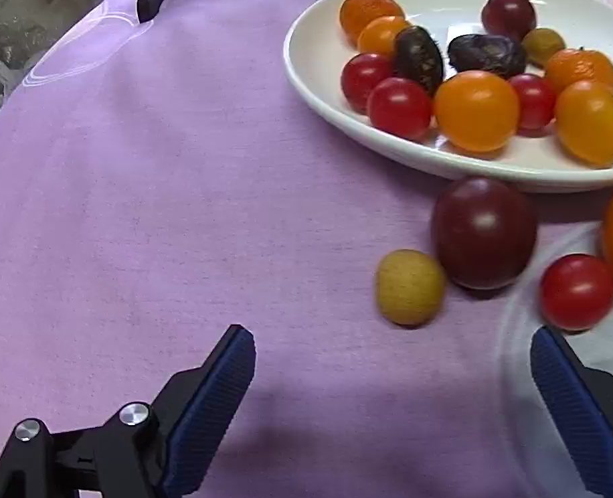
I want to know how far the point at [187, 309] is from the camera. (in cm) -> The camera is 16.4 cm from the point at [187, 309].
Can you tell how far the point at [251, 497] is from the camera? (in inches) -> Maybe 4.7 in.
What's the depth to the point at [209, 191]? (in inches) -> 7.8 in, roughly.
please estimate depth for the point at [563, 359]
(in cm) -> I'd estimate 8.4 cm.
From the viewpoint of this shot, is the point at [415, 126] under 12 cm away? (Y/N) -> N.
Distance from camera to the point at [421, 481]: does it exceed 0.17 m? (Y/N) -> N.
